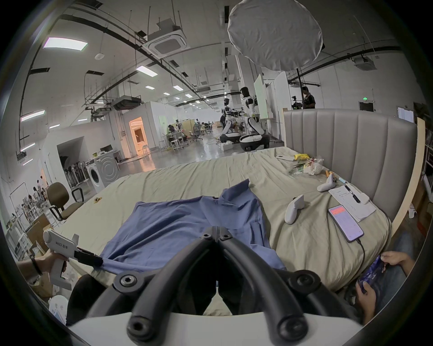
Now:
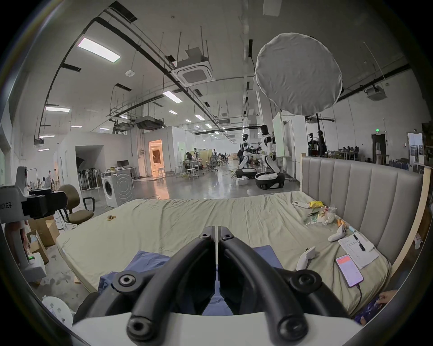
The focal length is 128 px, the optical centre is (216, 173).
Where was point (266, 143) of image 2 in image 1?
[248, 105]
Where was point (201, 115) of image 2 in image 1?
[179, 86]
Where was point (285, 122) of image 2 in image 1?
[267, 85]
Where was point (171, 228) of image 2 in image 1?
[153, 194]
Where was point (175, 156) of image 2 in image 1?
[157, 131]
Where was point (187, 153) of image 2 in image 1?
[169, 126]
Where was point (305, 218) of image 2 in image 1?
[290, 170]
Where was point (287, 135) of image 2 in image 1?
[270, 98]
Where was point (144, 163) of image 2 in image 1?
[127, 144]
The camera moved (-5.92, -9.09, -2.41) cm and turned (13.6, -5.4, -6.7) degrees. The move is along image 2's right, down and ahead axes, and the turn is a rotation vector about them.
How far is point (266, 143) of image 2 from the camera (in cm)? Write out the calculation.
In image 1: (248, 105)
Lens distortion: too large to triangulate
Estimated depth ≈ 276.4 cm
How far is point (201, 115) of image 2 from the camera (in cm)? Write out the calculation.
In image 1: (179, 86)
Lens distortion: too large to triangulate
Estimated depth ≈ 792.2 cm
